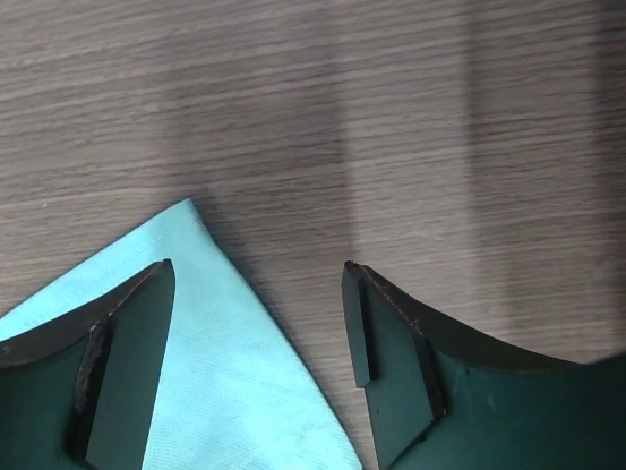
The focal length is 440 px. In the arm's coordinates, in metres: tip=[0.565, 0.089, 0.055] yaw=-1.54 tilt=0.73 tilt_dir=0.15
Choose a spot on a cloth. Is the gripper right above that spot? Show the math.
Cloth: at (243, 419)
Where the gripper would land: (267, 251)
Gap right in the image ≈ -0.010 m
Gap up in the image ≈ -0.078 m
Image right, in the arm's axes = (cos(yaw), sin(yaw)) = (cos(-1.54), sin(-1.54)) = (0.031, -1.000)
Image up, in the arm's axes = (-sin(yaw), cos(yaw)) = (1.000, 0.031)
Move = gap right × image right + gap up × image up = -0.010 × (0.031, -1.000) + (-0.078) × (1.000, 0.031) = (-0.078, 0.008) m
Goal = tip + move = (0.565, 0.089) + (-0.078, 0.008) = (0.487, 0.097) m
Distance to move = √((-0.078)² + 0.008²) = 0.078 m
Lined up (within 0.02 m)? 0.078 ≥ 0.02, so no
